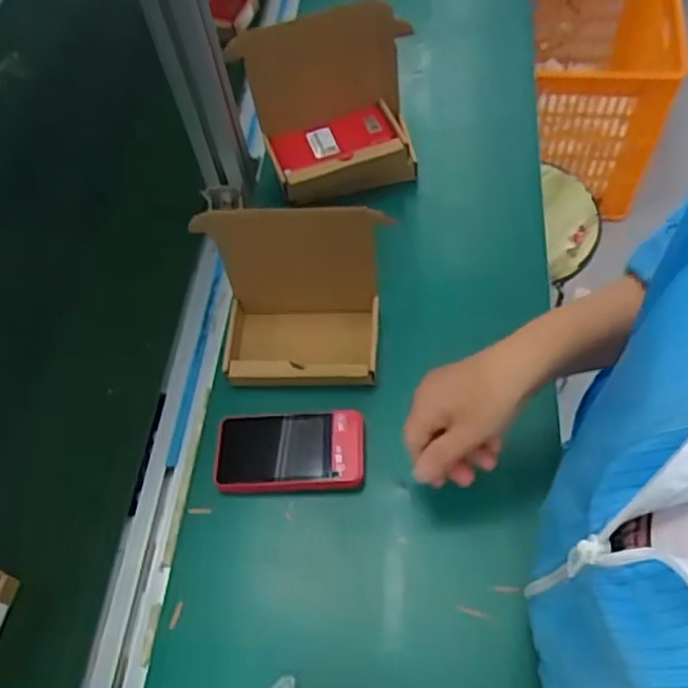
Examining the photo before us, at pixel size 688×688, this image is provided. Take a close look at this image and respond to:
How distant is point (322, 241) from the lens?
21.87 inches

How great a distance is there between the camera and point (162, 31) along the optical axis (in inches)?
20.41

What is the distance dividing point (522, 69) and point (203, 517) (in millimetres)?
831

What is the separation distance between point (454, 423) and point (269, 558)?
0.637 feet

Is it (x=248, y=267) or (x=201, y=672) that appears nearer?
(x=201, y=672)

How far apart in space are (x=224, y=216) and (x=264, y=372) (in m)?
0.137

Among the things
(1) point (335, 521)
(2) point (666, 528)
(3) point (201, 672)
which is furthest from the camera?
(1) point (335, 521)

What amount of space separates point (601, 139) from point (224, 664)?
5.119ft

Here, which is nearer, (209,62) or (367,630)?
(367,630)

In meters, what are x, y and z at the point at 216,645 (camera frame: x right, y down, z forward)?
(-0.094, 0.221, 0.481)

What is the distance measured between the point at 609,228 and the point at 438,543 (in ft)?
4.541

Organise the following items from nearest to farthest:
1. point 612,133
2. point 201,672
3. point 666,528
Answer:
point 666,528, point 201,672, point 612,133

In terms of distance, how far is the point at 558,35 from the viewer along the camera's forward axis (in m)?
2.353

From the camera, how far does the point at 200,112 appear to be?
601mm

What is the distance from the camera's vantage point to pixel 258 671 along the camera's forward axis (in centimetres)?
47.0

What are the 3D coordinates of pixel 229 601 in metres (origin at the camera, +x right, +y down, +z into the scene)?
(-0.088, 0.196, 0.500)

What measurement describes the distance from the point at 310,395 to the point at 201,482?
0.116 metres

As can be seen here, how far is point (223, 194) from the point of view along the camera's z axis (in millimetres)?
693

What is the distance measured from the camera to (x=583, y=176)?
171.7cm

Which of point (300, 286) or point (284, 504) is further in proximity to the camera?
point (300, 286)

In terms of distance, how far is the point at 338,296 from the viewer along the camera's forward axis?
61.2cm

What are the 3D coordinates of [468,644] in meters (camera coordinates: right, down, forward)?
(0.091, 0.220, 0.479)

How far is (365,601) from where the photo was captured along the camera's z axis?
499 millimetres
